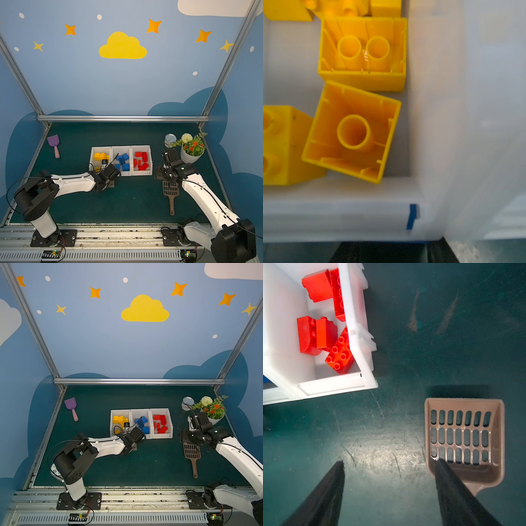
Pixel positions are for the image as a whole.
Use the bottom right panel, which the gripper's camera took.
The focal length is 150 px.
Q1. From the wrist camera view, is the brown scoop near x=464, y=436 on the gripper's left side?
A) No
B) Yes
A1. A

Q2. The brown scoop near x=464, y=436 — depth?
A) 20 centimetres
B) 77 centimetres
C) 39 centimetres
D) 10 centimetres
A2. A

